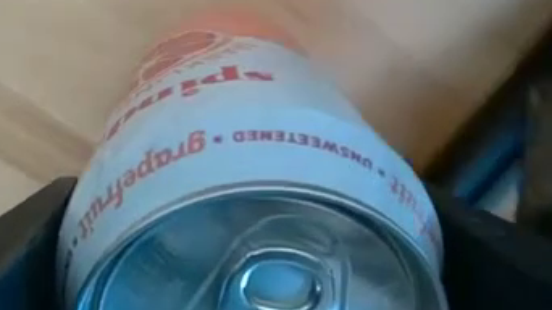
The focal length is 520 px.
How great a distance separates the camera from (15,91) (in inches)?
7.14

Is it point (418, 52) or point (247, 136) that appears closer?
point (247, 136)

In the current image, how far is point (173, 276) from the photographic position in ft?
0.260

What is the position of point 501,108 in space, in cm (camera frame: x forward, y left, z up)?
(19.2, -7.7, 1.6)

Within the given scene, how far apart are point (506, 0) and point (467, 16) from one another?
1.4 centimetres

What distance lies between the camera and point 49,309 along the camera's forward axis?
72 millimetres

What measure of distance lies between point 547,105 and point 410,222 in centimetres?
11.1

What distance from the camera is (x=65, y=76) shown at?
0.181 meters

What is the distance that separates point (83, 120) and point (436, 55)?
13.0 centimetres

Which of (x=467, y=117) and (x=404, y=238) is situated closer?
(x=404, y=238)

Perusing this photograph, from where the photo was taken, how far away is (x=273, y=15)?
0.595 feet

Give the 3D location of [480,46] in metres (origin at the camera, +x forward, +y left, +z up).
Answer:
(0.192, -0.071, 0.039)

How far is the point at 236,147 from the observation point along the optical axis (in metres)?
0.076

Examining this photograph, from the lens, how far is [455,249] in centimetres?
9.1

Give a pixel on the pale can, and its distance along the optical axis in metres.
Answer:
(255, 259), 0.081 metres

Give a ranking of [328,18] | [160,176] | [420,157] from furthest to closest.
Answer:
1. [420,157]
2. [328,18]
3. [160,176]

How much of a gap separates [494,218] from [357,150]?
0.089 feet

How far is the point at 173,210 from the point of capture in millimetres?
70
